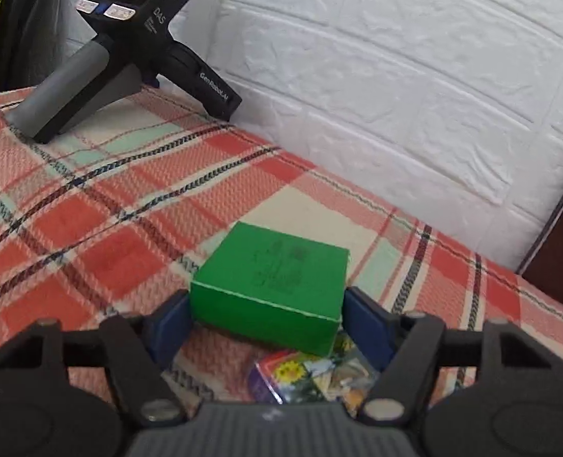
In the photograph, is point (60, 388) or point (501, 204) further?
point (501, 204)

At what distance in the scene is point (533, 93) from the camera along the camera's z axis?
0.219m

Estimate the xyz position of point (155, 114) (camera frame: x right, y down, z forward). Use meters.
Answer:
(-0.095, -0.085, 0.264)

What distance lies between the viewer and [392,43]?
10.03 inches

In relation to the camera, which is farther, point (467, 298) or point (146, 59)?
point (146, 59)

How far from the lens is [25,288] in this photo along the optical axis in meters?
0.116

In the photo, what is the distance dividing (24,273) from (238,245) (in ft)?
0.281

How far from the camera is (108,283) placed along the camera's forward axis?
0.429 ft

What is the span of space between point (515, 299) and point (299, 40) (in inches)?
10.03

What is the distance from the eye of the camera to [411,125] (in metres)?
0.276

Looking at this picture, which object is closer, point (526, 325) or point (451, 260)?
point (526, 325)

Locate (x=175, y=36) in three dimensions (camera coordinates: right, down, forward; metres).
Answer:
(-0.104, -0.189, 0.327)

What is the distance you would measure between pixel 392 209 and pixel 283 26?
0.179 metres

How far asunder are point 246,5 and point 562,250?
1.109ft

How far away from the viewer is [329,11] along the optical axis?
26.5 cm

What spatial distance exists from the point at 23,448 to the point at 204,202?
0.156 meters

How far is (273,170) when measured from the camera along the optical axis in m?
0.239

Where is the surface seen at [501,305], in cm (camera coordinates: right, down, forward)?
(12.7, 4.6, 18.9)

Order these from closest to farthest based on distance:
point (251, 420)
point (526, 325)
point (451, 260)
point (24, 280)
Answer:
1. point (251, 420)
2. point (24, 280)
3. point (526, 325)
4. point (451, 260)

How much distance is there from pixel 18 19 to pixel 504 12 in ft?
1.764

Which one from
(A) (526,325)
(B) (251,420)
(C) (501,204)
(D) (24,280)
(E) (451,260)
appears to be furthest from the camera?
(C) (501,204)

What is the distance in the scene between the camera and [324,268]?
12.8 cm

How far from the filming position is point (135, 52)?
0.228 metres
